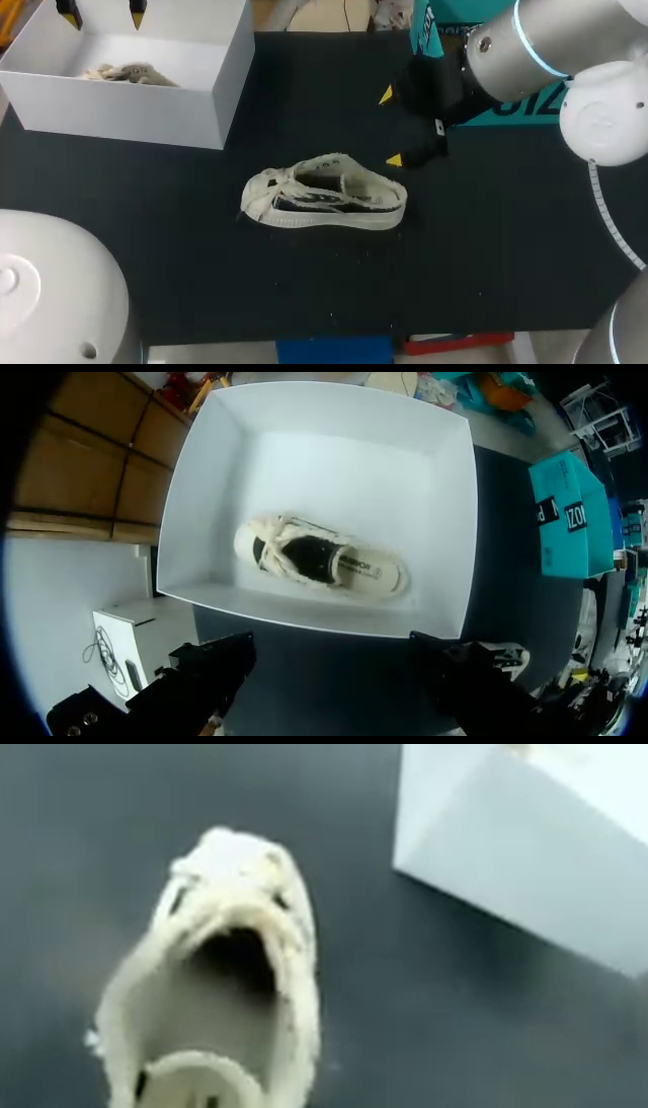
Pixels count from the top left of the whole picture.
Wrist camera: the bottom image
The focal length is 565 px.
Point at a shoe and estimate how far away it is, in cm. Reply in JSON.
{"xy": [208, 907], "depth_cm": 26.5}
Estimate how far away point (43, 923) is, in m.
0.318
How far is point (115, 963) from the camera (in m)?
0.322
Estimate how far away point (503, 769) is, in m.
0.342
